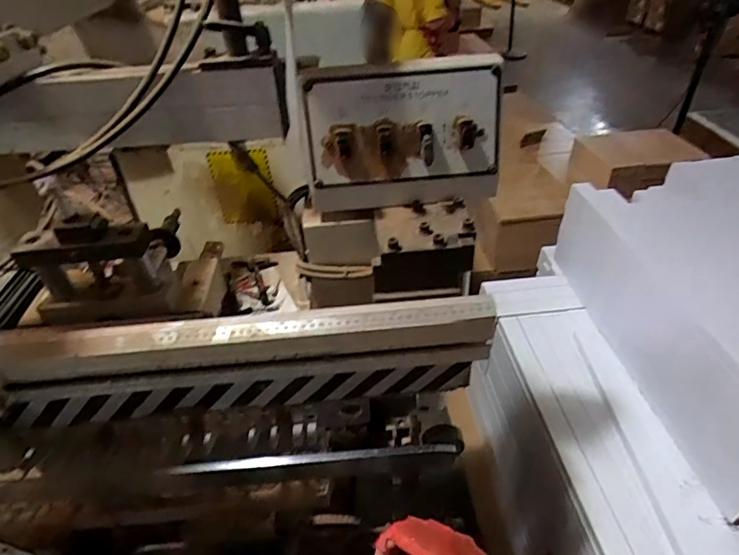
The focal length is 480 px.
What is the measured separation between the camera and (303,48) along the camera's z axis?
1.077 m

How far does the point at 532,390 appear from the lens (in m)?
1.060

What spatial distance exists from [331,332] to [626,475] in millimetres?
713

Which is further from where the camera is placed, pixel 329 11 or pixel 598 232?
pixel 598 232

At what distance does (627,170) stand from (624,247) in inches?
19.68

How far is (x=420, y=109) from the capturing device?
1.788 feet

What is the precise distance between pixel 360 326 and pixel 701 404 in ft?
3.045

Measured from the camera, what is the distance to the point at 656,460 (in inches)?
36.12

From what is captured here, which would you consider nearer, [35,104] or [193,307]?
[35,104]

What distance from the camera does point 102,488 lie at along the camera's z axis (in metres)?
0.730

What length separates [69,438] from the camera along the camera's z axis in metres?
0.670

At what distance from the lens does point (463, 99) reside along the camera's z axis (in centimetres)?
54.0

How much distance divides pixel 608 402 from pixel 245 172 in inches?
52.20

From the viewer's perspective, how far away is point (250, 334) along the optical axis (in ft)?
1.740

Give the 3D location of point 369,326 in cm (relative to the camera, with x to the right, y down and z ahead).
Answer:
(0.0, 5.5, 53.1)

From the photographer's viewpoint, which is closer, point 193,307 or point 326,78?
point 326,78

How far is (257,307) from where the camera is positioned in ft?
3.347

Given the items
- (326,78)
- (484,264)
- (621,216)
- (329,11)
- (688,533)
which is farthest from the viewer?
(484,264)

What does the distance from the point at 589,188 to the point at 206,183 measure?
1264 millimetres

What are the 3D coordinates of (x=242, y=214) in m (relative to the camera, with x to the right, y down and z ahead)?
(-0.489, -0.244, 1.842)

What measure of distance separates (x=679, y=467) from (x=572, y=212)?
2.062 feet

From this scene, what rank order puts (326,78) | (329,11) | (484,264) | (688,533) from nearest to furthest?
(326,78), (688,533), (329,11), (484,264)

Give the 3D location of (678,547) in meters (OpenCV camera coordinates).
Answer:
(0.521, 0.454, 0.803)
